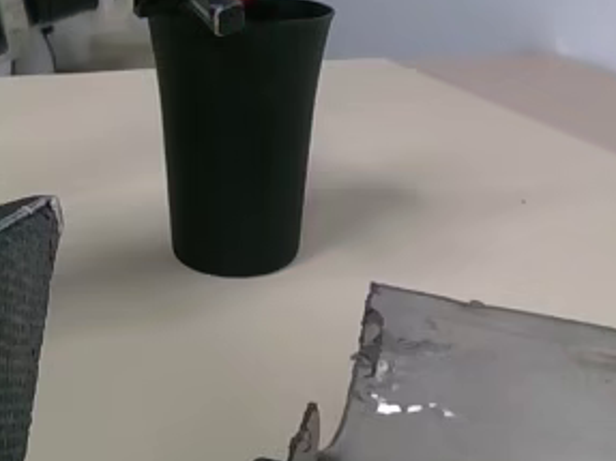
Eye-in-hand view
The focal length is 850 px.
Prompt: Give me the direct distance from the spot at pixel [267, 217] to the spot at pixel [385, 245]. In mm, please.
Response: 73 mm.

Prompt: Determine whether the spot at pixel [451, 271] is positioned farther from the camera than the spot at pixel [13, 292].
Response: Yes.

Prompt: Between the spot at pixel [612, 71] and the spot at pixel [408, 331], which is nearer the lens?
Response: The spot at pixel [408, 331].

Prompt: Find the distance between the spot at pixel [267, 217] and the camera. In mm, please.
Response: 372 mm.

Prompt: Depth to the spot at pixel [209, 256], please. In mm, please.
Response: 375 mm.

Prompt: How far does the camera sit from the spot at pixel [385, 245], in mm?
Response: 418 mm.

